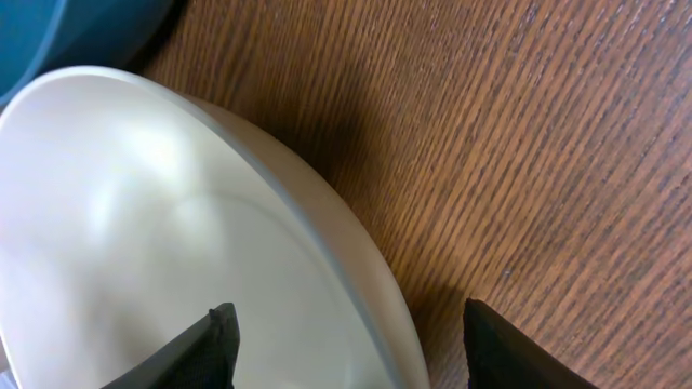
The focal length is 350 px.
Prompt: How far away does the surface at column 342, row 332 sit from the point where this was shot? Answer in a sentence.
Response: I'd say 128 mm.

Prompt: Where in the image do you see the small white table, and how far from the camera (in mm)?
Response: There isn't a small white table in this view.

Prompt: Where in the image do you see the grained wooden table, and how far from the camera (in mm)?
Response: column 541, row 162, 90 mm

Prompt: Depth to the surface at column 492, row 372, please. Tell me briefly.
Response: Roughly 69 mm from the viewpoint.

